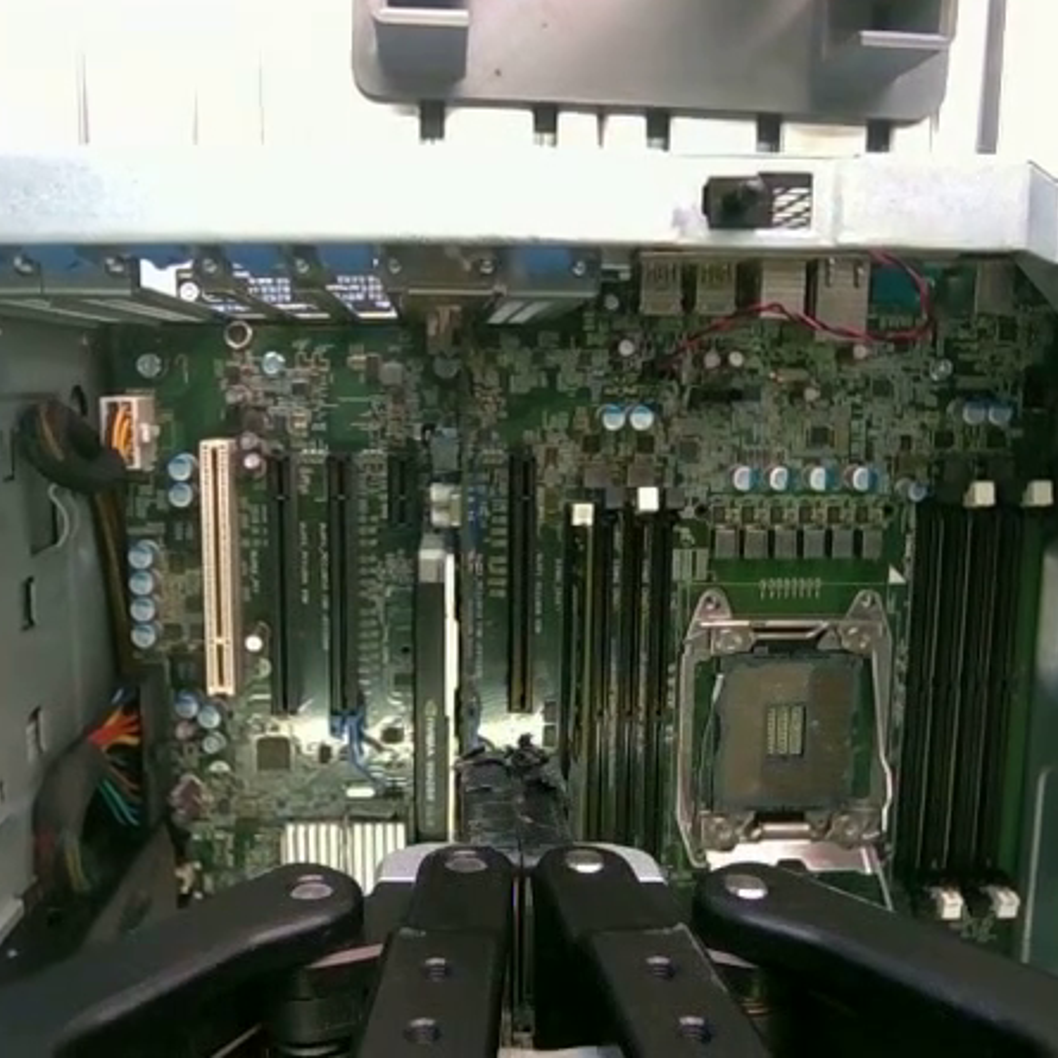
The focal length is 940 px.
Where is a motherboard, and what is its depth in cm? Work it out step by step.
Position in the image: (657, 564)
Edge pixels: (130, 557), (1030, 596)
Size in pixels = sqrt((1030 - 130)**2 + (596 - 557)**2) = 901 px
True size ~ 31.4 cm
Distance = focal length * true size / size in pixels = 940 * 31.4 / 901 = 32.8 cm
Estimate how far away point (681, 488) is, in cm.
30.6
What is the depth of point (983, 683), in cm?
33.1
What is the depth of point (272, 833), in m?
0.334
